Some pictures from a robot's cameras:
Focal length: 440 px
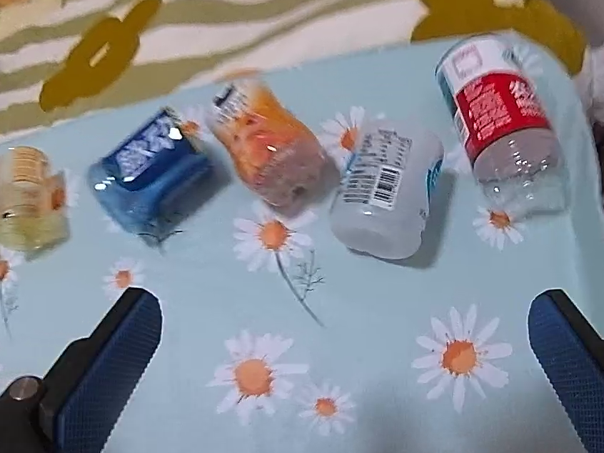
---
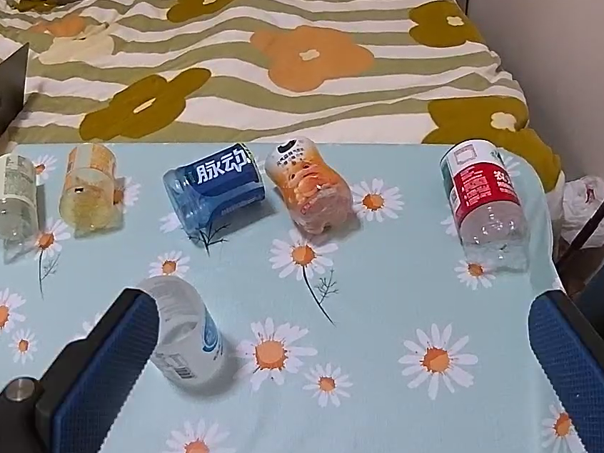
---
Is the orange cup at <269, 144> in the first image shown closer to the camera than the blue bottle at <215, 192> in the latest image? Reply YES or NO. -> YES
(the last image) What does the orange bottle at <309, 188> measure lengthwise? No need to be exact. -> 10 cm
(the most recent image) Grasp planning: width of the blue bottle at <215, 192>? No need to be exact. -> 6 cm
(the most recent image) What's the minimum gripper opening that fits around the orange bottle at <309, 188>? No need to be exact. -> 6 cm
